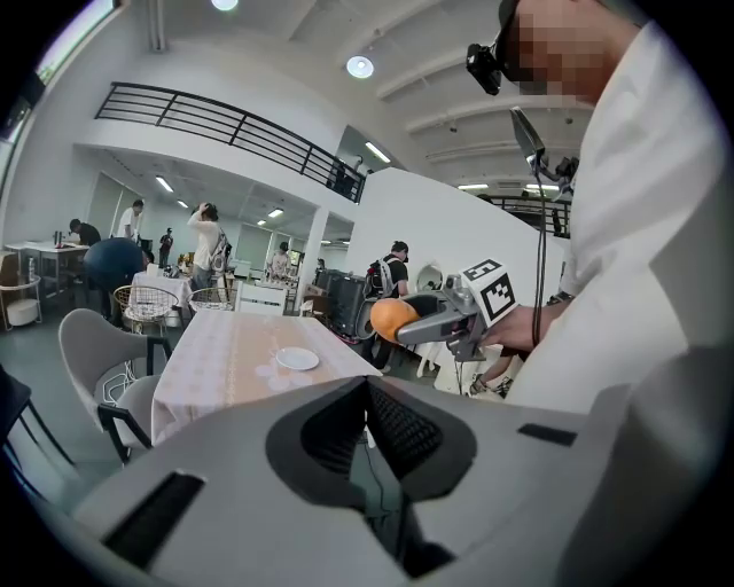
> How much distance separates the camera from the food at (x=395, y=318)?
a) 0.48 m b) 0.24 m c) 0.34 m
b)
> How much distance separates the camera from the spot at pixel (x=240, y=192)?
a) 3.22 m b) 5.64 m
a)
> How much distance separates the camera from the spot at pixel (x=467, y=171)?
a) 5.16 m b) 7.95 m
a)
> How much distance separates the camera from the plate at (x=299, y=359)?
a) 0.59 m b) 1.11 m
a)
> How much distance separates the camera from the spot at pixel (x=362, y=219)?
a) 2.77 m b) 3.90 m
b)
> How much distance separates the camera from the spot at pixel (x=416, y=198)?
a) 2.99 m b) 12.06 m c) 6.01 m
a)
> The spot at pixel (x=319, y=149) nearer to the lens than the spot at pixel (x=252, y=237)?
a) Yes b) No
a)
> Need depth of the spot at pixel (x=259, y=264) from the camera.
a) 6.51 m b) 9.65 m
a)
